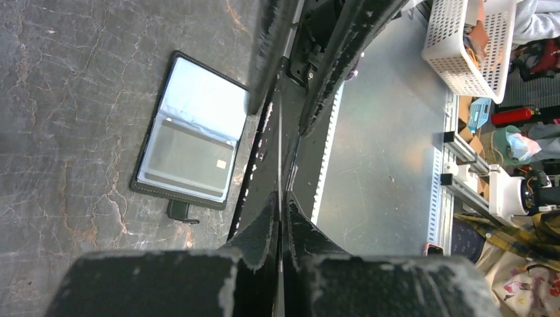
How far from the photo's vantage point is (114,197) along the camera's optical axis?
26.7 cm

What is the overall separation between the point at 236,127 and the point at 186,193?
9.6 cm

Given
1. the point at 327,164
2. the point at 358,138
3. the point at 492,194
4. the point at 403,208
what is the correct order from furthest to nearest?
the point at 492,194
the point at 403,208
the point at 358,138
the point at 327,164

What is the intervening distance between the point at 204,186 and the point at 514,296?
36.73 inches

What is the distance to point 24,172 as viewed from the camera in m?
0.229

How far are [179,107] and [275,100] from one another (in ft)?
0.458

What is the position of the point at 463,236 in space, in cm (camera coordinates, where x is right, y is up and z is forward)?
(49.4, -21.4, 78.3)

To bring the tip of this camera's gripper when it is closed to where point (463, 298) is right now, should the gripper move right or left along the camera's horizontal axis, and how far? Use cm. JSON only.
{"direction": "right", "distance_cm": 2.2}

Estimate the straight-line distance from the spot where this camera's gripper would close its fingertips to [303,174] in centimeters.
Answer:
26.5

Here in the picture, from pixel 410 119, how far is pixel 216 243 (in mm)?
498

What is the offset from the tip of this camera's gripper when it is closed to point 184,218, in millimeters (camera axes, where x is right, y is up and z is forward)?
(-105, -44, 155)

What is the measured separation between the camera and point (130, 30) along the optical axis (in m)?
0.289

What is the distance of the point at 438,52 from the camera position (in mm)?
637

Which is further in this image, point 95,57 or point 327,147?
point 327,147

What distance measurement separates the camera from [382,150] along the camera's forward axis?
54.5cm

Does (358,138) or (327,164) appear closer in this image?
(327,164)

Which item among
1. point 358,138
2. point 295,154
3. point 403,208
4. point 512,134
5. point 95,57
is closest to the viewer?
point 95,57

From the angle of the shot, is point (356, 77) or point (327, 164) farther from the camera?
point (356, 77)

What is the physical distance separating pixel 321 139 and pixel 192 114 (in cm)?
20.8

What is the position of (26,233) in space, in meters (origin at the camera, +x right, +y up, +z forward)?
(-0.207, -0.059, 0.227)

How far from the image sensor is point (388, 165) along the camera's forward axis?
0.553m

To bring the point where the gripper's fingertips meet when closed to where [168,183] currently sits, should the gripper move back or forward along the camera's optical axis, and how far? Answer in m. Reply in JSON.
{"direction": "forward", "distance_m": 0.138}

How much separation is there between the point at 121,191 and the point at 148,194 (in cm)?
2.4

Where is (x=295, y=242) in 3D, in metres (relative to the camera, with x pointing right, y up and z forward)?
(0.003, -0.023, 0.081)

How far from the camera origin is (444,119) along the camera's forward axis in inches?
29.01

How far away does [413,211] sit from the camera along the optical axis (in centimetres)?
59.4

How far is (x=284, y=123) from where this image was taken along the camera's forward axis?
40.5 cm
